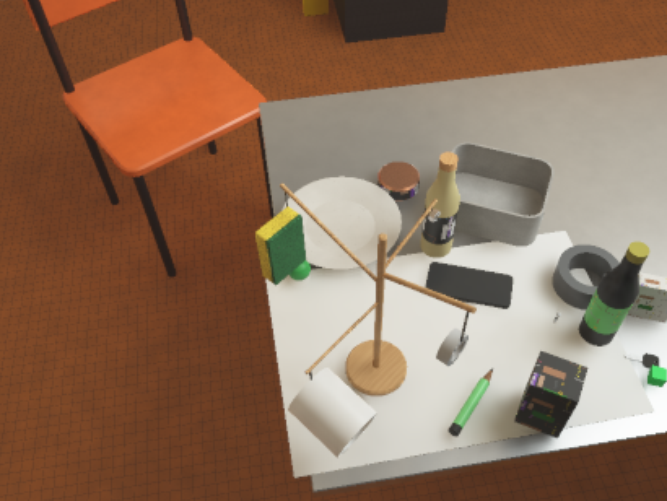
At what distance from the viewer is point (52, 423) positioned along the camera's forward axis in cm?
182.3

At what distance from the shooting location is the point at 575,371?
1013mm

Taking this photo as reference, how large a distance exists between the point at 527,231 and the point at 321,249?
39.0cm

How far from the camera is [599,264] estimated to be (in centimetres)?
126.0

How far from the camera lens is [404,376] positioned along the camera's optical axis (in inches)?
45.08

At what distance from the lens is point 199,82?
1962 millimetres

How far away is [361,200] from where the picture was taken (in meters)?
1.401

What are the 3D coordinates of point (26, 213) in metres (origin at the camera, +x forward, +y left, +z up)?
(2.290, 1.003, 0.119)

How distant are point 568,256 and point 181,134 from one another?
105.6 cm

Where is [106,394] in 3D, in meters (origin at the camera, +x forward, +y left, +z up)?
(1.872, 0.611, -0.389)

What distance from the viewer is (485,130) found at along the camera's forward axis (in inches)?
60.40

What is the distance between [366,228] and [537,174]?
1.180ft

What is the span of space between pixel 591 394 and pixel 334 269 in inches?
19.68

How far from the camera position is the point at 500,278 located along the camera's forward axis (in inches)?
49.98

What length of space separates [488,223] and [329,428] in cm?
55.8

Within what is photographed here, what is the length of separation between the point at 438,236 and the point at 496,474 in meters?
0.761

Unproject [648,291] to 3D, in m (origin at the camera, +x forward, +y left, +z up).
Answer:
(1.164, -0.534, -0.070)

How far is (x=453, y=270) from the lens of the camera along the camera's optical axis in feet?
4.212
